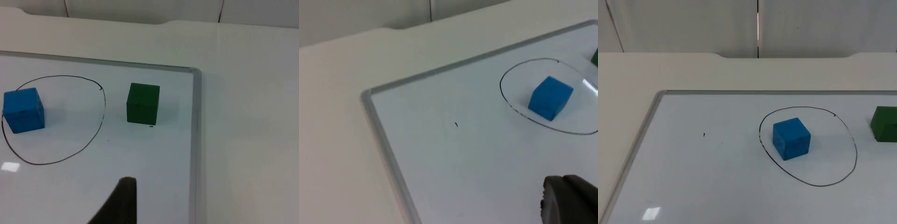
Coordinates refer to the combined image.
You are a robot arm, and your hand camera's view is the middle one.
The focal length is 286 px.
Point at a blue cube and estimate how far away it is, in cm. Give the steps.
Location: (550, 98)
Edges: (539, 115), (559, 80)
Size in pixels = √((559 − 539)² + (115 − 80)²) = 40 px
Real size ≈ 6.9 cm
Distance from the camera = focal length × real size ÷ size in pixels = 286 × 6.9 ÷ 40 = 49.3 cm
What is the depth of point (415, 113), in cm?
52.3
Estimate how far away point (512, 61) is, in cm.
61.8
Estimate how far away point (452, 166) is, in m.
0.46
